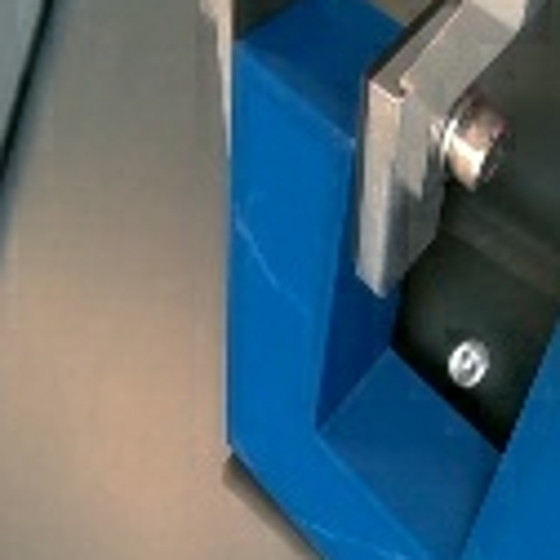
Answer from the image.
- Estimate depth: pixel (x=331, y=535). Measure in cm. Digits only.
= 17.3
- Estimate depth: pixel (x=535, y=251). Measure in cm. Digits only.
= 15.4
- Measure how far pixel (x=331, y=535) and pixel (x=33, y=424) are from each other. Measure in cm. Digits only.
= 16.1
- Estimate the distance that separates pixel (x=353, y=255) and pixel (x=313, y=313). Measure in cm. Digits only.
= 1.4
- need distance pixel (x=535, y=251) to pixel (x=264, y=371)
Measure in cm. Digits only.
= 6.6
